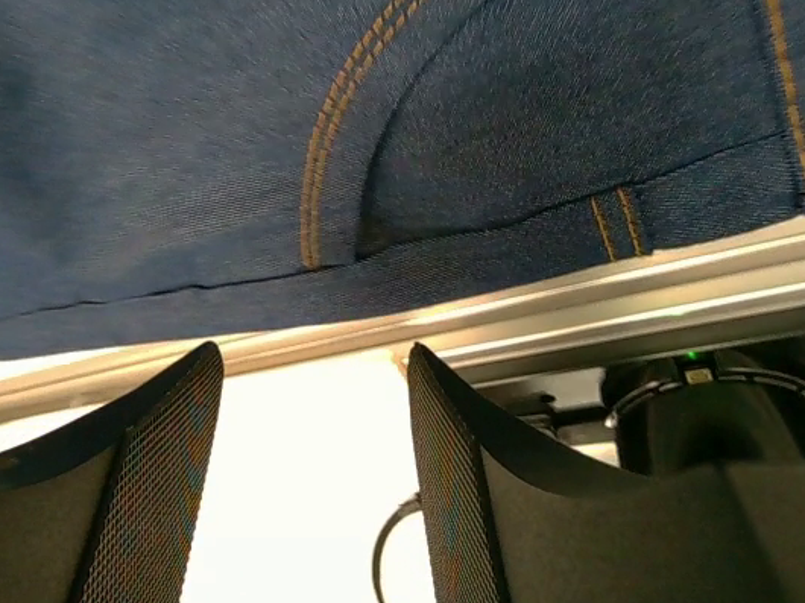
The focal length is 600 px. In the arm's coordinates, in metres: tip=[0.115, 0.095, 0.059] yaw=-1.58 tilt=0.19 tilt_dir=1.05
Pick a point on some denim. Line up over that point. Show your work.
Denim: pixel (140, 128)
Going straight down, the gripper lands at: (343, 234)
Gap right in the image: about -0.054 m
Gap up in the image: about 0.035 m
Image right, in the arm's axes = (cos(yaw), sin(yaw)) = (cos(-1.58), sin(-1.58)) = (-0.009, -1.000)
Image up, in the arm's axes = (-sin(yaw), cos(yaw)) = (1.000, -0.009)
Move = gap right * image right + gap up * image up = -0.054 * (-0.009, -1.000) + 0.035 * (1.000, -0.009) = (0.035, 0.054) m
Target = tip + move = (0.115, 0.095) + (0.035, 0.054) = (0.150, 0.149) m
Length of the move = sqrt(0.035^2 + 0.054^2) = 0.064 m
Lined up before the move (within 0.02 m)? 0.064 >= 0.02, so no
